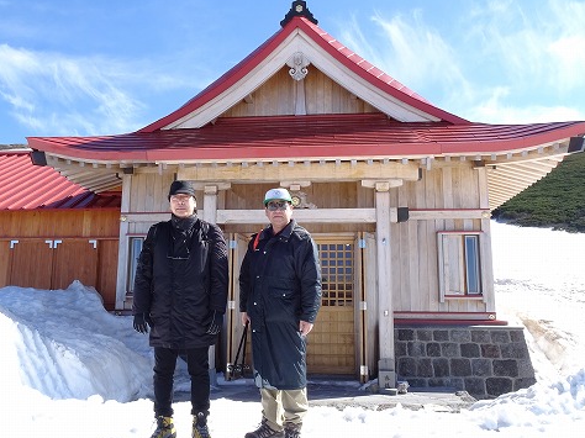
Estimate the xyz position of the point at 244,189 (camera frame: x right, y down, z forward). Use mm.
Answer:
(-759, -473, 8046)

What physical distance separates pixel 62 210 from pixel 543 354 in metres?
10.3

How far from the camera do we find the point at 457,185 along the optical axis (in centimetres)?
800

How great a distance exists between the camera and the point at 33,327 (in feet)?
20.1

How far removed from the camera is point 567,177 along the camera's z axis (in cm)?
4308

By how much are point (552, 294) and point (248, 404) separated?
15488 mm

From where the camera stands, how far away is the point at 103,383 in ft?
18.6

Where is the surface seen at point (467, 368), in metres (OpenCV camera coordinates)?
(2.48, 2.12, 7.38)

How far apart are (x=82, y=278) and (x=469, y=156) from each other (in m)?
7.17

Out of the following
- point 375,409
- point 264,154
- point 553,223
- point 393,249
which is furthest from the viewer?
point 553,223

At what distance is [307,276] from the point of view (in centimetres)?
363

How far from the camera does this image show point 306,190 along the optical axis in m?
7.94

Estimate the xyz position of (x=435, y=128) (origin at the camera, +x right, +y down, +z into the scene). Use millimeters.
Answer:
(2139, -1358, 7688)

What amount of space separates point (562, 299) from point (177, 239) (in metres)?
16.4

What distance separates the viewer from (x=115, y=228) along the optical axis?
9.69 metres

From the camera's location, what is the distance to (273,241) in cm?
377

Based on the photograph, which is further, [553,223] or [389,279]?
[553,223]

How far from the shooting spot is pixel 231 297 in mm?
7457

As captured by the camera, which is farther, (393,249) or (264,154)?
(393,249)

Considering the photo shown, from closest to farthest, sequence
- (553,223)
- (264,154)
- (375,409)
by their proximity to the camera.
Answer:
(375,409)
(264,154)
(553,223)

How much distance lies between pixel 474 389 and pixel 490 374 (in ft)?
1.02

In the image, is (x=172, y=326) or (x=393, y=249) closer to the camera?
(x=172, y=326)

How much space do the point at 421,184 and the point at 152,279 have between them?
536 cm
